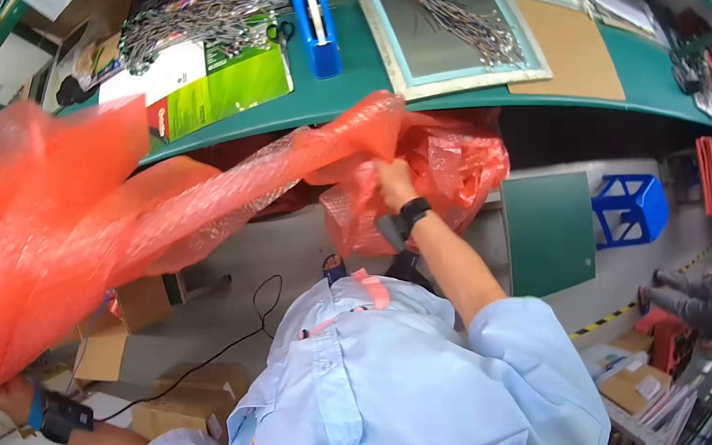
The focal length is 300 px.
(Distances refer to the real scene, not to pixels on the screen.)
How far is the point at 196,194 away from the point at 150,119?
483 millimetres

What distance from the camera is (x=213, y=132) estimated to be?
574 millimetres

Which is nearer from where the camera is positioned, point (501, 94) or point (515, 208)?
point (501, 94)

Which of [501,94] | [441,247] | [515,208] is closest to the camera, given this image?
[441,247]

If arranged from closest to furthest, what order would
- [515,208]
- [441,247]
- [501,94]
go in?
[441,247] → [501,94] → [515,208]

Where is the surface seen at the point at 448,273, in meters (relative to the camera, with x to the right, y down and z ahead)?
(0.132, 0.074, 0.405)

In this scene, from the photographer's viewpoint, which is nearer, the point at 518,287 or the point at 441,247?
the point at 441,247

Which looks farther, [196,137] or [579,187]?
[579,187]

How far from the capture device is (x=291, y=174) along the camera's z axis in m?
0.410

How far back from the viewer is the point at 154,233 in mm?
252

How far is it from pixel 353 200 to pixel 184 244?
1.095 feet

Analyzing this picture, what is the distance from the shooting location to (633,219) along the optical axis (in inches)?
47.09

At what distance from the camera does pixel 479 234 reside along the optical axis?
4.515 ft

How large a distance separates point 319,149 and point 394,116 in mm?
140

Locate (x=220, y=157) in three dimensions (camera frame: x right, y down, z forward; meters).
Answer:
(-0.415, -0.198, 0.818)

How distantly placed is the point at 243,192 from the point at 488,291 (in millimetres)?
343

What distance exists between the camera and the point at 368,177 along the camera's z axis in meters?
0.557

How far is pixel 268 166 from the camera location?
35.4cm

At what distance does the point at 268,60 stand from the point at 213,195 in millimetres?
421

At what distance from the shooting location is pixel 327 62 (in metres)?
0.521

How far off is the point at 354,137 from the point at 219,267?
3.371 feet

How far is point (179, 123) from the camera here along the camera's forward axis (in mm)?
570

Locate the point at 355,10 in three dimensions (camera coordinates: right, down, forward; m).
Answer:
(-0.003, -0.505, 0.571)
